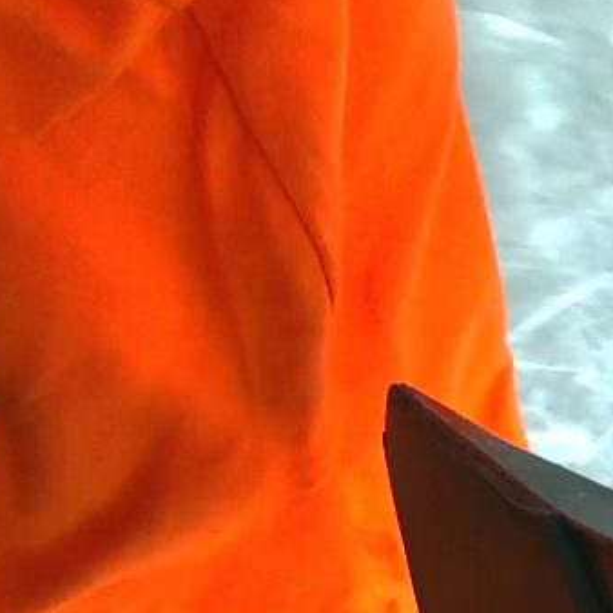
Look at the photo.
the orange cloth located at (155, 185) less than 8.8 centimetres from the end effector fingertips Yes.
